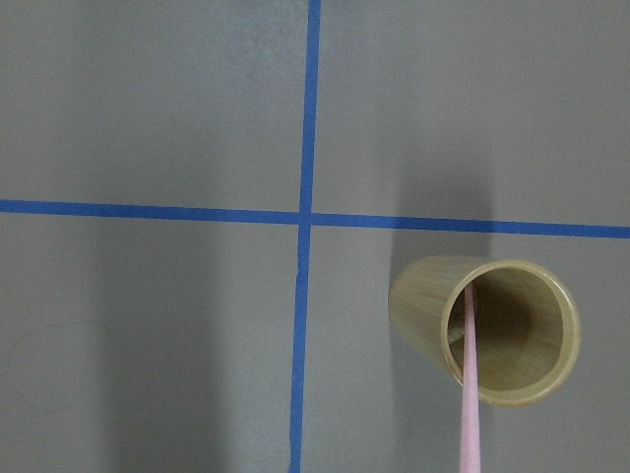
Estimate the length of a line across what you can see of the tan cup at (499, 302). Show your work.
Physical size ≈ 7.6 cm
Edge pixels: (448, 370), (531, 263)
Size in pixels = sqrt((531 - 448)^2 + (370 - 263)^2) = 135 px
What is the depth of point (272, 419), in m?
0.371
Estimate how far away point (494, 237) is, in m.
0.385
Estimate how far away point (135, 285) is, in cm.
36.4
